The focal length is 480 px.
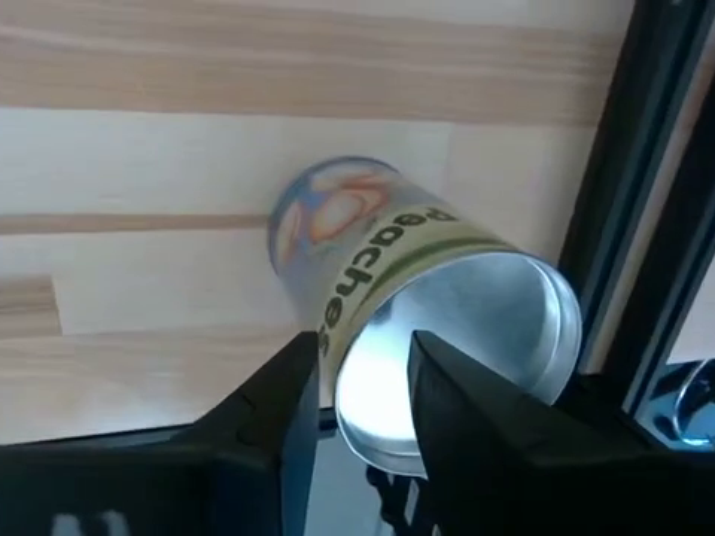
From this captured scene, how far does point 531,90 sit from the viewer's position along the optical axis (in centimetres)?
19.3

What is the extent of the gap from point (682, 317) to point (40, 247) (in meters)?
0.283

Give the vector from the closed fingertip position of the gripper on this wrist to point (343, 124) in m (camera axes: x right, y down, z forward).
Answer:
(-0.006, -0.070, 0.063)

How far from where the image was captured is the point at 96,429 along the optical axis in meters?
0.189

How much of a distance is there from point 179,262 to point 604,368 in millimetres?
219

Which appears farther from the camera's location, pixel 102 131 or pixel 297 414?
pixel 102 131

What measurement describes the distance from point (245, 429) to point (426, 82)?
15.1 cm

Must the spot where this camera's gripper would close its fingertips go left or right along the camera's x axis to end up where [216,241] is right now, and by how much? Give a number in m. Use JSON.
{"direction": "left", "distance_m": 0.052}

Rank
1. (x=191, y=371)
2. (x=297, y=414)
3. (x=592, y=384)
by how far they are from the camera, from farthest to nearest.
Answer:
(x=592, y=384)
(x=191, y=371)
(x=297, y=414)

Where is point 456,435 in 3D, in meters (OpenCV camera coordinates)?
(0.015, 0.026, 0.078)

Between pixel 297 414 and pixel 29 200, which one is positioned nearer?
pixel 297 414

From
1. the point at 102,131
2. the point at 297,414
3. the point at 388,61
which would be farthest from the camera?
the point at 388,61

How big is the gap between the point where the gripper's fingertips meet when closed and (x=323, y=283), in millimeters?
19

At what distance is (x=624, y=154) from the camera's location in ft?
0.655

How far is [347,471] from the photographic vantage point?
22.1 centimetres

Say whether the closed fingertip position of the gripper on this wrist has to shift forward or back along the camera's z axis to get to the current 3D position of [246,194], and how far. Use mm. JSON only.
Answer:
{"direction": "forward", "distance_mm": 62}

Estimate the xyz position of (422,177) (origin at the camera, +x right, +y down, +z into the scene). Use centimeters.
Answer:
(2.5, -3.5, 19.2)

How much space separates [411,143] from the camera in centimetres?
18.5

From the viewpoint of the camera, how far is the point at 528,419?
0.220 ft

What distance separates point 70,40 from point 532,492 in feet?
0.523

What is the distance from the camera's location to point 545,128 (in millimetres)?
202

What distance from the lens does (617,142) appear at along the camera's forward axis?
0.201 m

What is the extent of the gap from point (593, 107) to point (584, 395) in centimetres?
13.1

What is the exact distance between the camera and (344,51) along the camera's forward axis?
16.3 centimetres

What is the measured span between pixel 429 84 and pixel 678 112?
0.101 meters

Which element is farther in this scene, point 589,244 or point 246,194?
point 589,244

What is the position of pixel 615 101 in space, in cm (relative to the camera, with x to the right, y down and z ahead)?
(10.1, -6.5, 19.9)
